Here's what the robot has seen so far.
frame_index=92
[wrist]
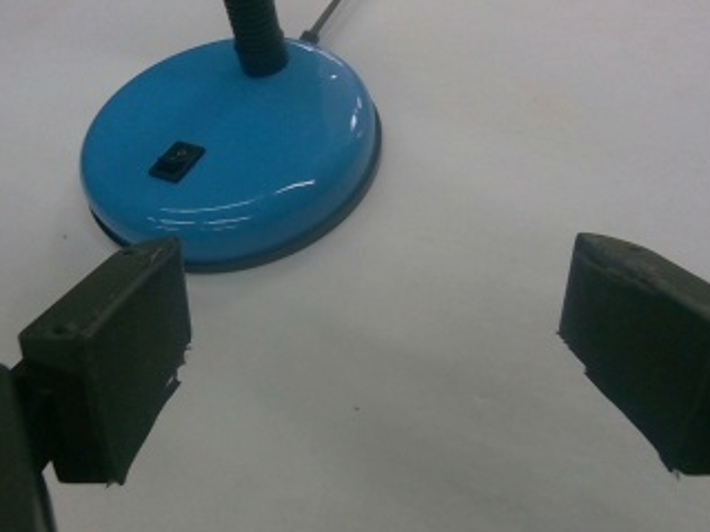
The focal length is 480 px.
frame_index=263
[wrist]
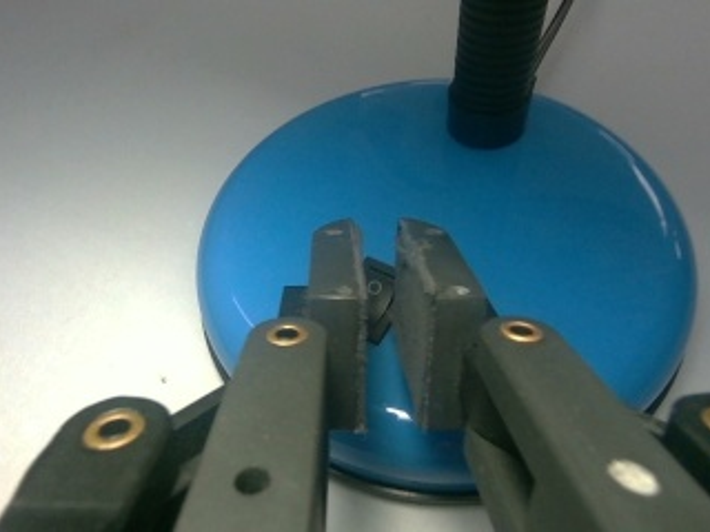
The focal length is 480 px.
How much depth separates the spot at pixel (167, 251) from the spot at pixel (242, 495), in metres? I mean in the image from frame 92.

approximately 0.059 metres

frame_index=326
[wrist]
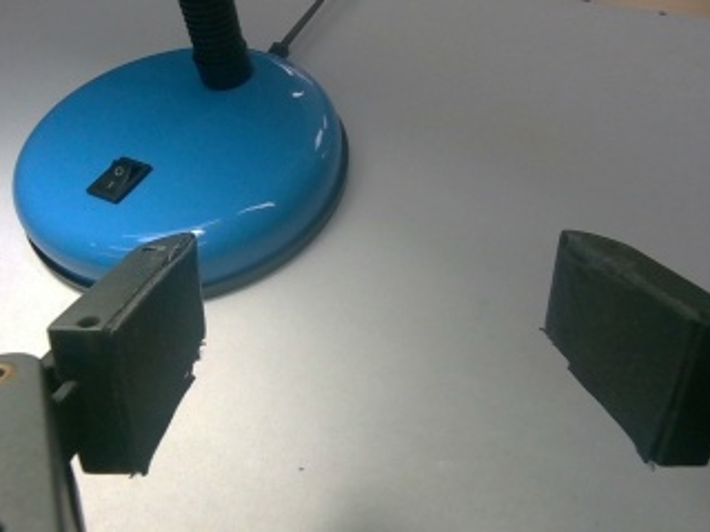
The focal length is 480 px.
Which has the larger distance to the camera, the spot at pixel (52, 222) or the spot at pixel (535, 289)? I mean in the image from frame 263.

the spot at pixel (52, 222)

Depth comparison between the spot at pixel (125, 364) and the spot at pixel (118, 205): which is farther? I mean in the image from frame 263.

the spot at pixel (118, 205)

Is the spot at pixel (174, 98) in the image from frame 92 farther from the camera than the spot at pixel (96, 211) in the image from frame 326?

yes

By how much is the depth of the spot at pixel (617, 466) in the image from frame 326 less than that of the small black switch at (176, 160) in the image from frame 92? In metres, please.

0.059 metres

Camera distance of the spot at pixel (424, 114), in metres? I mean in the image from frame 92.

approximately 0.244 metres

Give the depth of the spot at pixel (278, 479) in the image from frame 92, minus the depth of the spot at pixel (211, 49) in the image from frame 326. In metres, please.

-0.052 metres

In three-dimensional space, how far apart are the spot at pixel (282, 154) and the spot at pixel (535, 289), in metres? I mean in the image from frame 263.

approximately 0.087 metres

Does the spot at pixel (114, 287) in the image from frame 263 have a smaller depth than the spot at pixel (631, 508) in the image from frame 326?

no

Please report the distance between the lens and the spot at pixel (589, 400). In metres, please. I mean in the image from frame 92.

approximately 0.157 metres

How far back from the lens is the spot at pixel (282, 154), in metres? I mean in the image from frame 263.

approximately 0.154 metres

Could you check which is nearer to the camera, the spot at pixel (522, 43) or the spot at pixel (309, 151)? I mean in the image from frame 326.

the spot at pixel (309, 151)

